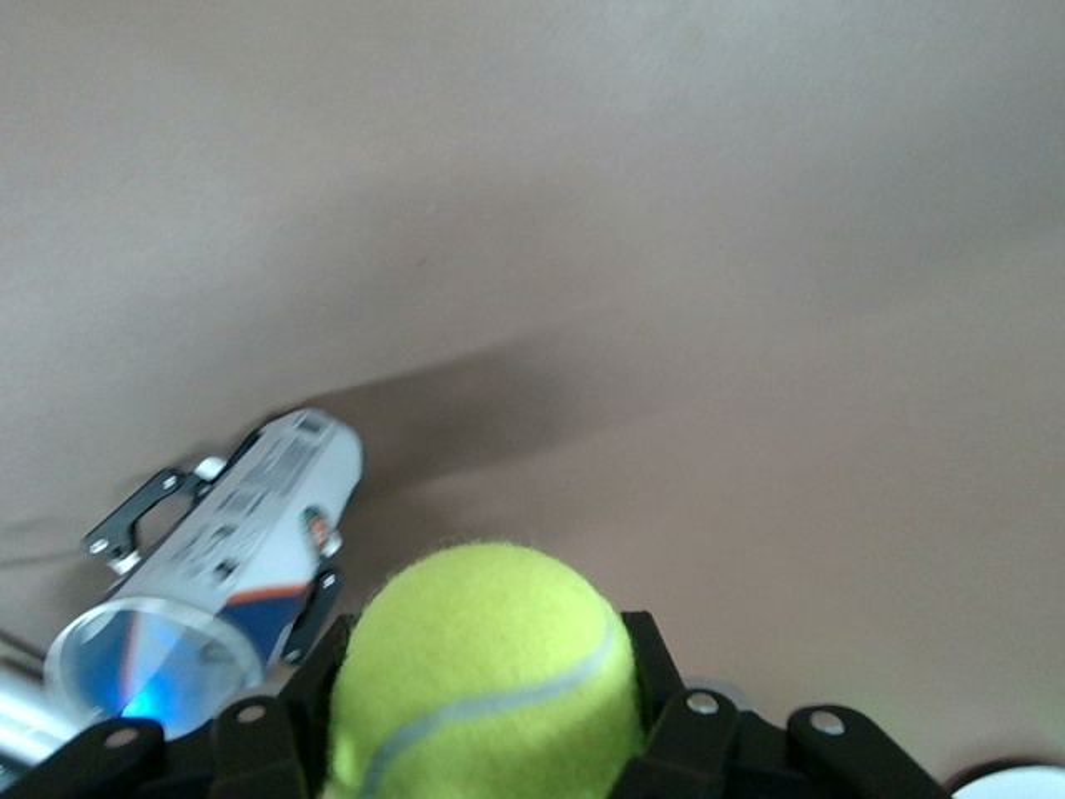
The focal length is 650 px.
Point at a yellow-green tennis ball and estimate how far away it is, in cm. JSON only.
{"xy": [486, 681], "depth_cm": 10.9}
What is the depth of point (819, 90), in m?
0.341
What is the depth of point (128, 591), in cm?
25.3
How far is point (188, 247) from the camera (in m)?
0.378
